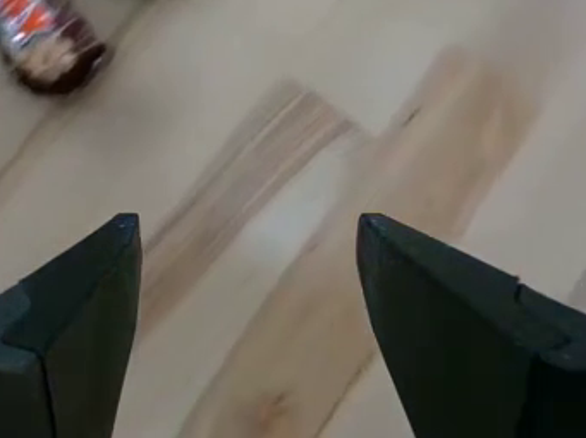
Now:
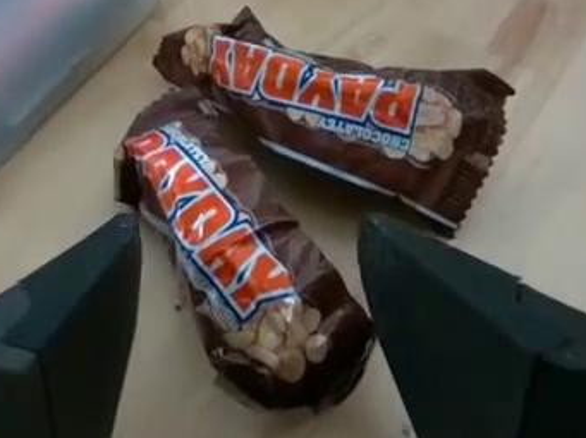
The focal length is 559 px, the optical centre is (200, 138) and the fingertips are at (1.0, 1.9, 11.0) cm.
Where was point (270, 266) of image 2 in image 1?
[41, 13]
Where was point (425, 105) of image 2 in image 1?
out of view
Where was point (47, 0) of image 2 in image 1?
out of view
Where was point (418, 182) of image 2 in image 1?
out of view
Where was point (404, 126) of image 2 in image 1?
out of view
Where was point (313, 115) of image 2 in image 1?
out of view
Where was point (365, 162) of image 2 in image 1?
out of view
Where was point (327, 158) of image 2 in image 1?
out of view
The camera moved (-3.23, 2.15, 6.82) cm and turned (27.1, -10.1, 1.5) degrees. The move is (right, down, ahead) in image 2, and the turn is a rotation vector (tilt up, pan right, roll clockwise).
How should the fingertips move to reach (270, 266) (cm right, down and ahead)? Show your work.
In image 1: (41, 13)
Lens distortion: small
Without the rotation = (41, 13) rotated by (-27.1, 10.1, -1.5) degrees = (145, 286)
Shift in x = 145 - 270 = -125 px
Pixels from centre = 145 - 200 = -55 px
Depth = (focal length × move right - pixels from centre × move ahead) / shift = (559 × (-3.23) - (-55) × 6.82) / (-125) = (-1805.57 - (-375.1)) / (-125) = -1430.47 / (-125) = 11.4 cm
Right of the camera = (x - centre x) × depth / focal length = (270 - 200) × 11.4 / 559 = 1.4 cm
Down from the camera = (y - centre y) × depth / focal length = (266 - 138) × 11.4 / 559 = 2.6 cm
Offset = (right, down, depth) - fingertips = (1.4, 2.6, 11.4) - (1.0, 1.9, 11.0) = (0.4, 0.7, 0.4) cm
Between the fingers? yes
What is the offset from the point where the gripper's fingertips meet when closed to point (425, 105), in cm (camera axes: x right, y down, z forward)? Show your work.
In image 1: out of view, so can't triangulate
Estimated depth ≈ 13.3 cm
Right of the camera = (x - centre x) × depth / focal length = (425 - 200) × 13.3 / 559 = 5.4 cm
Down from the camera = (y - centre y) × depth / focal length = (105 - 138) × 13.3 / 559 = -0.8 cm
Offset = (right, down, depth) - fingertips = (5.4, -0.8, 13.3) - (1.0, 1.9, 11.0) = (4.4, -2.7, 2.3) cm
Between the fingers? no
